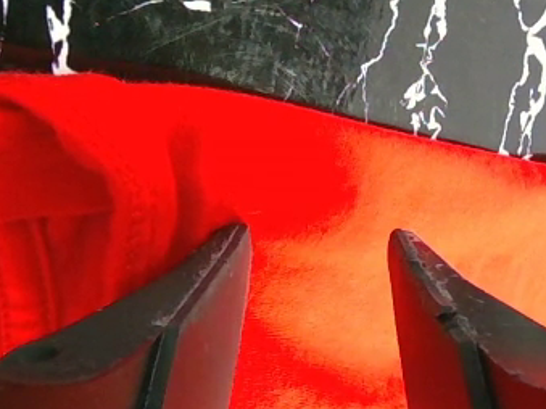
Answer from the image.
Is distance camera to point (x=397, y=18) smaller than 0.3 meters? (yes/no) yes
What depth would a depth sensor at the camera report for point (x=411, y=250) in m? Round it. 0.12 meters
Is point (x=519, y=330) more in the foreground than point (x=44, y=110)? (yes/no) yes
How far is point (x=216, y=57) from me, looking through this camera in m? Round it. 0.13 meters
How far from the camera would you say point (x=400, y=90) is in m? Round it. 0.17 meters
